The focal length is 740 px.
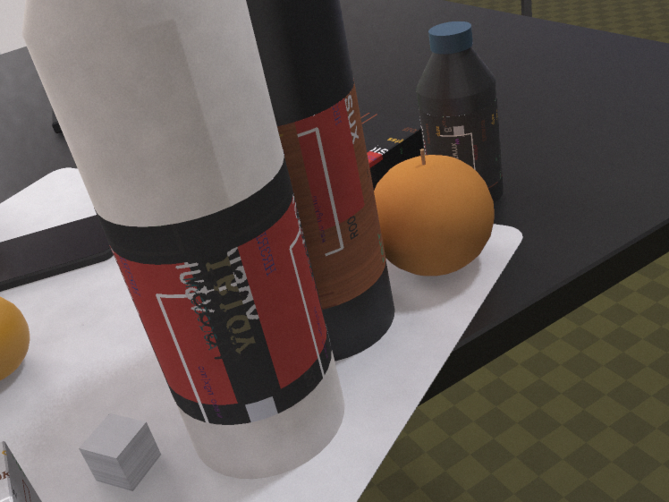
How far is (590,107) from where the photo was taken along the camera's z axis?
0.679 metres

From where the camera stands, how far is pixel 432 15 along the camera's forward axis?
1009 millimetres

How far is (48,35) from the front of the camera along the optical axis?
26.7 cm

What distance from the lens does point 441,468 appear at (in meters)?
1.367

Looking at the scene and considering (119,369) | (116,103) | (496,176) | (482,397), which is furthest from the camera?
(482,397)

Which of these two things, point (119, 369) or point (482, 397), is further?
point (482, 397)

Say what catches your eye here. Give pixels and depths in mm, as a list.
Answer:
- block (121, 451): 382 mm
- bottle (461, 105): 521 mm

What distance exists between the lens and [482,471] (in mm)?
1345

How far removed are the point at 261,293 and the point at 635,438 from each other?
3.969ft

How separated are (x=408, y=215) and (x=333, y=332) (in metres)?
0.087

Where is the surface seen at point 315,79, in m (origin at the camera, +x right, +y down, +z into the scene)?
(-0.009, -0.084, 0.363)

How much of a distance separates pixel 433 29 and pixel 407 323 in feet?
0.694

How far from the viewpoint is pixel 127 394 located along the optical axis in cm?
46.0

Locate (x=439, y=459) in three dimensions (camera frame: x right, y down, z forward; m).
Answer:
(0.197, 0.391, 1.386)

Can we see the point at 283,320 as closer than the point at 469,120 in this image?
Yes

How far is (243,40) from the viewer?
292 mm

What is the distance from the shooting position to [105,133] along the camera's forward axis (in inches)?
11.09

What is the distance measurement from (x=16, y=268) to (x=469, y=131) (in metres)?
0.377
